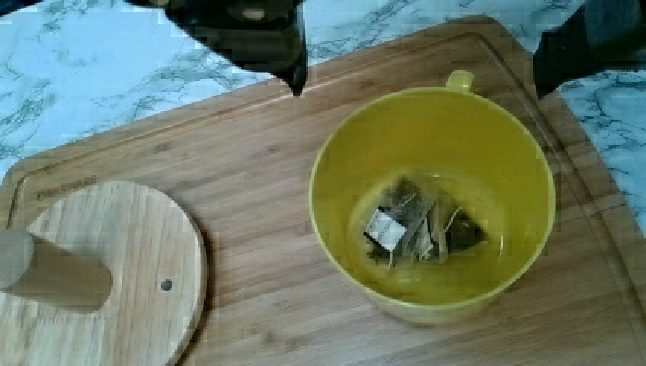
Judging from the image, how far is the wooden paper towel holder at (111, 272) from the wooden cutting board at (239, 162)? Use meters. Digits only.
0.108
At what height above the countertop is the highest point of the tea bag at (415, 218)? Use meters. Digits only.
0.049
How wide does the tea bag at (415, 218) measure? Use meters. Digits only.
0.053
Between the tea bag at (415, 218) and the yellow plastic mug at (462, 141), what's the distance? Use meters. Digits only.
0.050
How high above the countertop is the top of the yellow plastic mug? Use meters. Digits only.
0.099
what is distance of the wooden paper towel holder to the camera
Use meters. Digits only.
0.287
